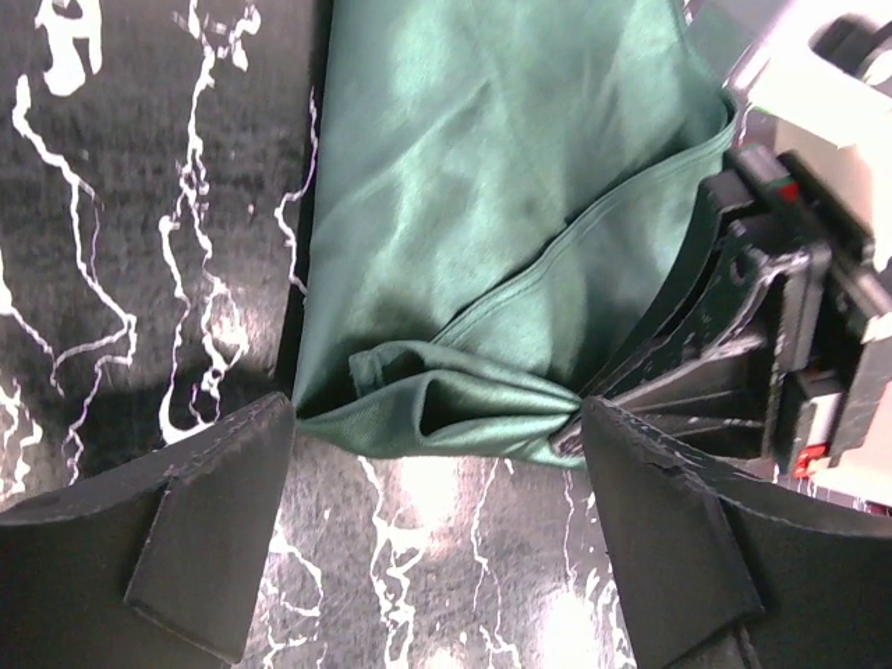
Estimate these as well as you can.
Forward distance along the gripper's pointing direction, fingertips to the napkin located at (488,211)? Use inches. 3.8in.
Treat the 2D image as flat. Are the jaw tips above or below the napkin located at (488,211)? Below.
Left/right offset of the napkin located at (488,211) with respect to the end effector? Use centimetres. 1.7cm right.
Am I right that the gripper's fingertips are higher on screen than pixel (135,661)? Yes.
